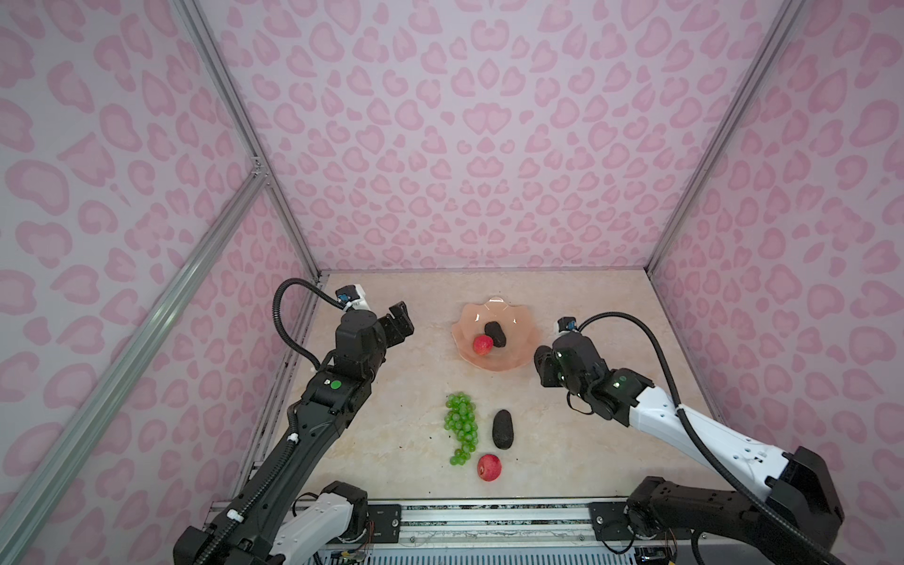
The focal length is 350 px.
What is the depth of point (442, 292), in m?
1.176
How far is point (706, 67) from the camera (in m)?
0.797
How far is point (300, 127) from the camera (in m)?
0.893
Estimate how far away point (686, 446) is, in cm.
49.3
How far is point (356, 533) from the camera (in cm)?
66.8
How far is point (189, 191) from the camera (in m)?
0.729
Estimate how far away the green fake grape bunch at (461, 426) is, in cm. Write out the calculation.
Physical size ~ 15.5 cm
Edge pixels: (456, 393), (466, 459)
Size in the image = sqrt((466 - 456)**2 + (459 - 393)**2) = 67 px
Depth = focal length * physical size / size in the image = 350 * 15.5 / 67 = 81.0 cm
